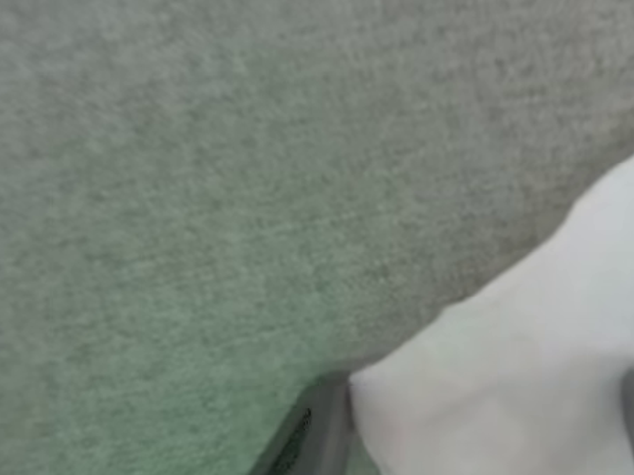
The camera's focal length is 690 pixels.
**What's the distance to the spot at pixel (571, 458) from the camera position?**
9.2cm

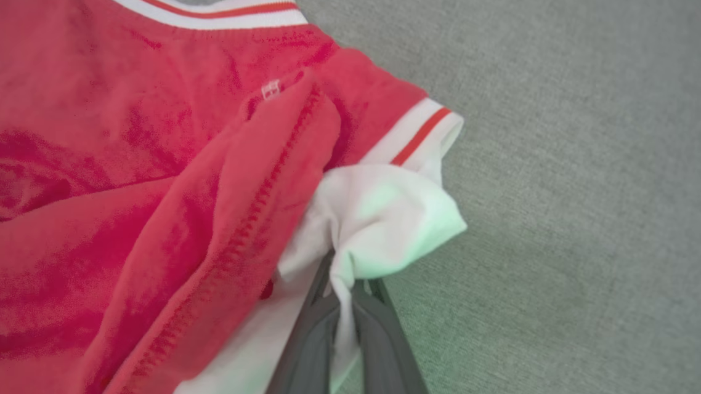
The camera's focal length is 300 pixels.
**What's the distance to the garment @ (99, 167) from the camera position?**
11.8cm

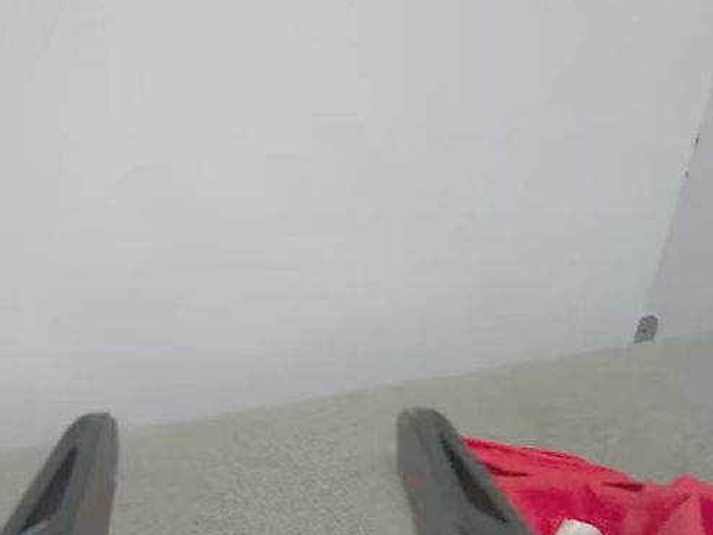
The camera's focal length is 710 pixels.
**What's the distance to the spot at pixel (152, 517) from the camera position?**
36.3cm

